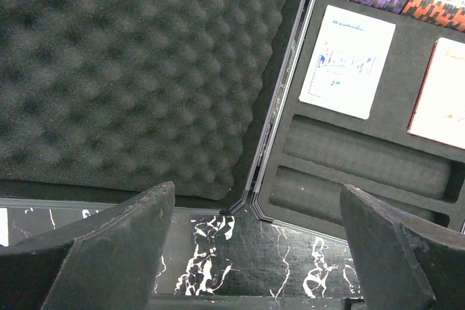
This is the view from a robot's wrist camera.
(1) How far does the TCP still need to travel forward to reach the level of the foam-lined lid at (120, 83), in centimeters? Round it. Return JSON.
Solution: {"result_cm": 8}
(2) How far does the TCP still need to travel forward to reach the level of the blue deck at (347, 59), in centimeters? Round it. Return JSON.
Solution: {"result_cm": 15}
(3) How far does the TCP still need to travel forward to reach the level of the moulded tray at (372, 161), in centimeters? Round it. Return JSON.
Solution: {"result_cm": 10}
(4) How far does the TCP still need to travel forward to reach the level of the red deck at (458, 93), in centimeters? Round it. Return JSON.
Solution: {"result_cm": 13}
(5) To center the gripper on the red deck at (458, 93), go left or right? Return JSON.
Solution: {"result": "right"}
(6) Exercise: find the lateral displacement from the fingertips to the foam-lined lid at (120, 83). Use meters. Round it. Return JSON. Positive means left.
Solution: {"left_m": 0.09}
